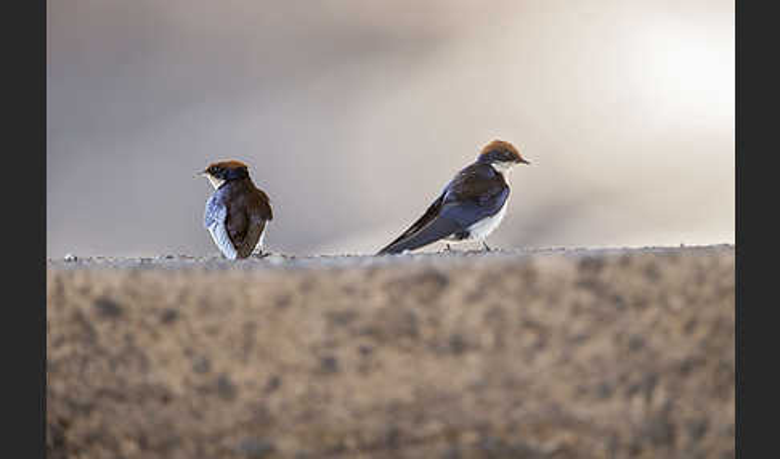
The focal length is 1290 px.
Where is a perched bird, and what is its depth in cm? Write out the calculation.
Position in the image: (466, 203)
Endpoints: (377, 254), (519, 154)
Size in pixels = √((519 − 377)² + (254 − 154)²) = 174 px
Actual size ≈ 12.5 cm
Depth = focal length × actual size ÷ size in pixels = 1290 × 12.5 ÷ 174 = 92.7 cm
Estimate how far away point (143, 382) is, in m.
0.652
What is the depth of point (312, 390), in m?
0.639
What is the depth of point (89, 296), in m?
0.658
